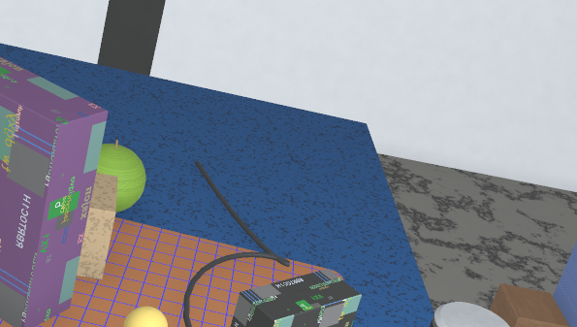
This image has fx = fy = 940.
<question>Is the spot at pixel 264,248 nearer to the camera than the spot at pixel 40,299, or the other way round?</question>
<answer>The spot at pixel 40,299</answer>
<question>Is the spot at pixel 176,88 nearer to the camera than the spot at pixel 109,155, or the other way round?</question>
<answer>The spot at pixel 109,155</answer>
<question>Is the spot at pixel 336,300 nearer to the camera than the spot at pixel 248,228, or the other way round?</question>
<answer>The spot at pixel 336,300</answer>
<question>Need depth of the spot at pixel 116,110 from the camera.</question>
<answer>1312mm</answer>
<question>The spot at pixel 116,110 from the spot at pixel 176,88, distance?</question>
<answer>154mm</answer>
